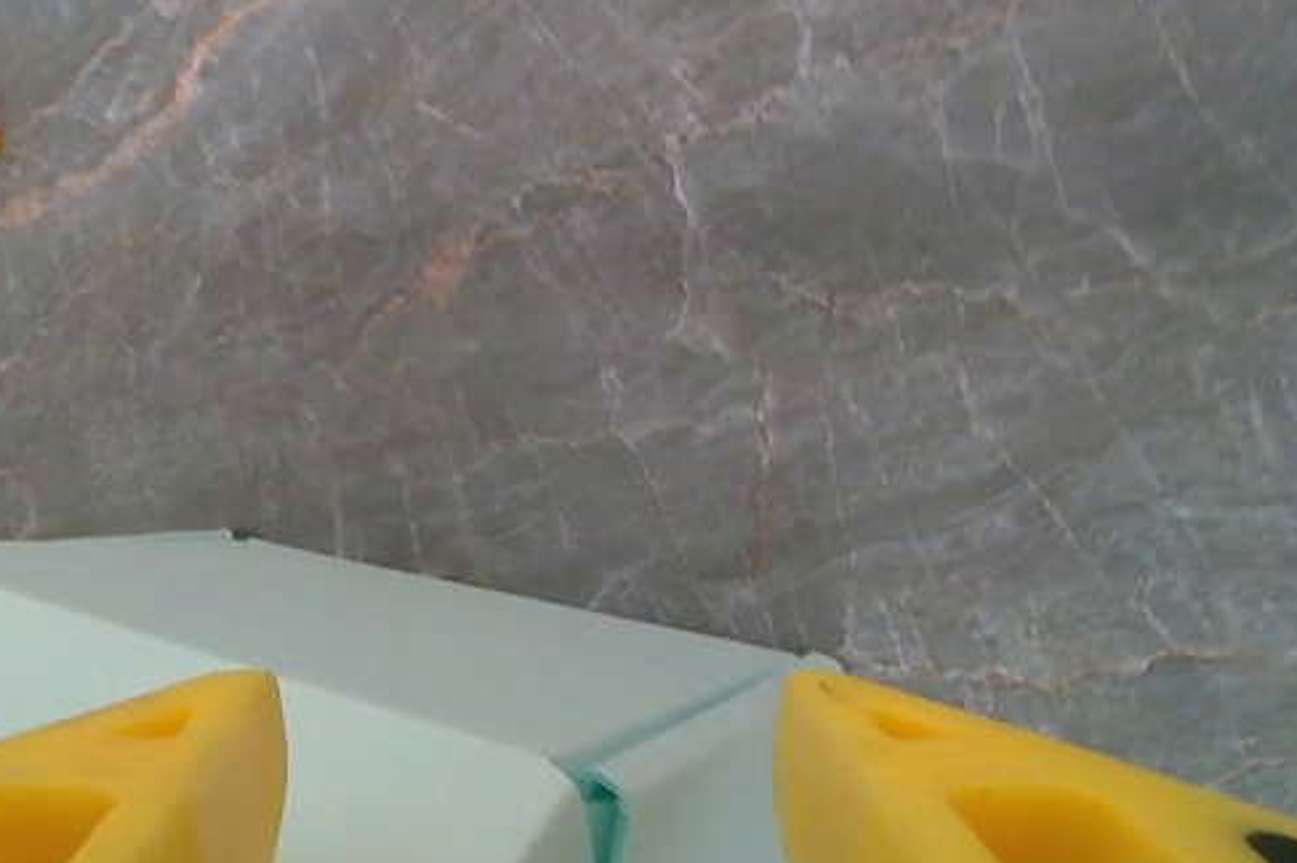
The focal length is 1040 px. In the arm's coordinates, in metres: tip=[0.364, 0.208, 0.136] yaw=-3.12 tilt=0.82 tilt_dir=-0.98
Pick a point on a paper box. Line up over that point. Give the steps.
Paper box: pixel (531, 789)
Where the gripper would land: (849, 629)
Gap right in the image ≈ -0.009 m
Gap up in the image ≈ -0.010 m
Image right, in the arm's axes = (cos(yaw), sin(yaw)) = (cos(-3.12), sin(-3.12)) = (-1.000, -0.022)
Image up, in the arm's axes = (-sin(yaw), cos(yaw)) = (0.022, -1.000)
Move = gap right × image right + gap up × image up = -0.009 × (-1.000, -0.022) + (-0.010) × (0.022, -1.000) = (0.009, 0.010) m
New position = tip + move = (0.364, 0.208) + (0.009, 0.010) = (0.373, 0.218) m
Length of the move = √(0.009² + 0.010²) = 0.013 m
Lined up already (within 0.02 m)? 0.013 < 0.02, so yes
